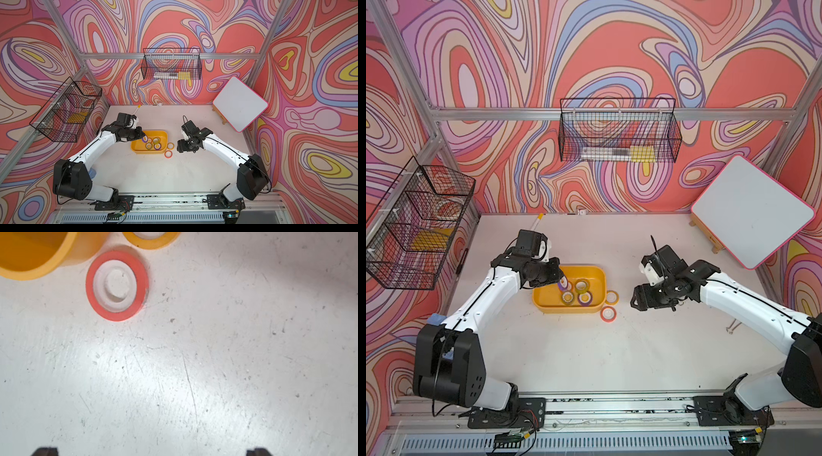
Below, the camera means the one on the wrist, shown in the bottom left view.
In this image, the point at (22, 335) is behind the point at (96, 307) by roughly 1.4 in.
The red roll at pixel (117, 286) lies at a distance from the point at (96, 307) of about 1.0 in.
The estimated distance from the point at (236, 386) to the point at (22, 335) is 8.0 in.
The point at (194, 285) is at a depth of 8.3 in.
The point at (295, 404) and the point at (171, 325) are 4.2 in apart.
